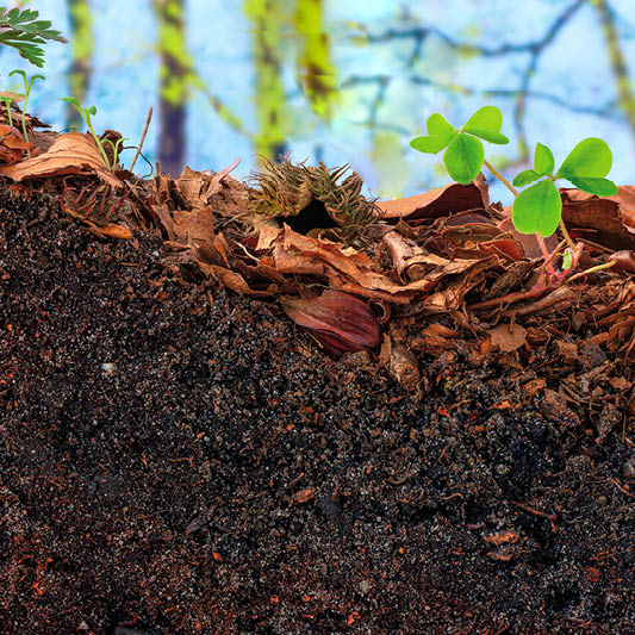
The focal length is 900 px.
Operator: Tell me the distance from the viewpoint to the young plant stem at pixel (515,194).
Robot: It's about 5.7 inches away.
Operator: The brown dead leaf at pixel (439,201) or the point at (612,306): which one is nearer the camera?
Robot: It's the point at (612,306).
Operator: i need the depth for the spiky seed husk at pixel (310,187)
Robot: Roughly 6.0 inches.
Operator: Who's closer to the camera, the three-leaf clover at pixel (546,192) or the point at (633,230)?
Robot: Should be the three-leaf clover at pixel (546,192).
Operator: The point at (148,309) — depth?
Robot: It's roughly 5.6 inches from the lens.
Operator: camera to the point at (24,478) distance pls
Robot: The depth is 5.8 inches.
Operator: Using depth, how far is the brown dead leaf at pixel (439,201) from the spiky seed husk at pixel (310,187)?
Robot: About 1.3 inches, straight-line.
